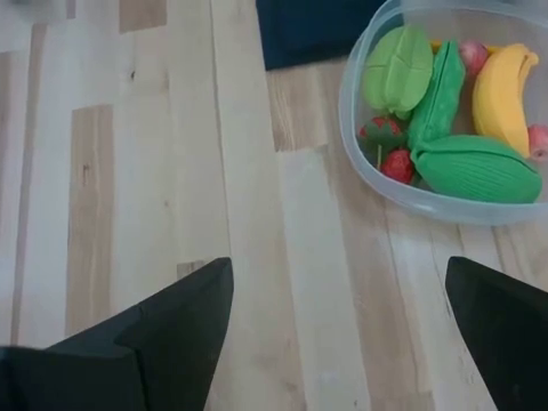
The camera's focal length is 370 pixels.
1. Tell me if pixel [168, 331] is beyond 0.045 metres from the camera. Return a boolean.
true
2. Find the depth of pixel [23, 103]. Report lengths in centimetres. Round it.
36 centimetres
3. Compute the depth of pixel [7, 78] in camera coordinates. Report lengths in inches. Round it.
15 inches
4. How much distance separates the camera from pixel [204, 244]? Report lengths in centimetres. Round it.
30 centimetres
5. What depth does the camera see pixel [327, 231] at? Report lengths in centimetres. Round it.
29 centimetres
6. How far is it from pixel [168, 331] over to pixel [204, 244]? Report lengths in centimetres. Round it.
23 centimetres
